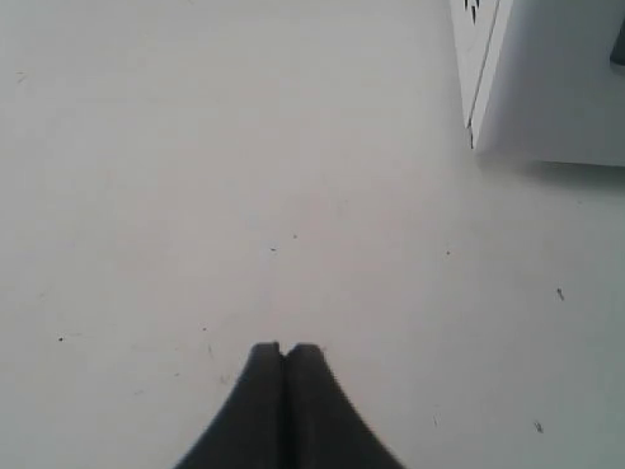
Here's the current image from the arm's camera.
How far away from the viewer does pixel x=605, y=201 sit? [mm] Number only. 357
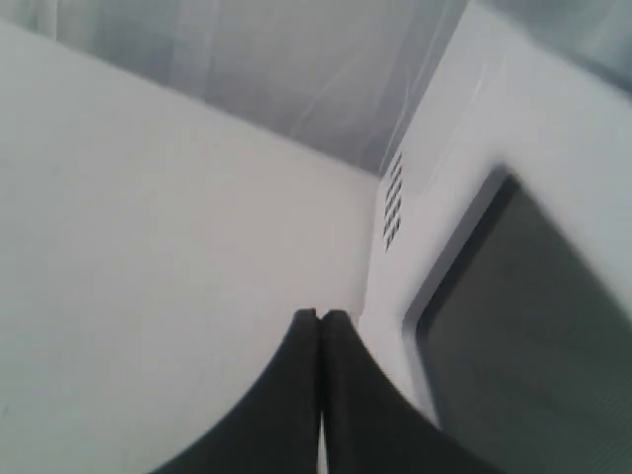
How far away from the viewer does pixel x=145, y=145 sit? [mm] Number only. 548
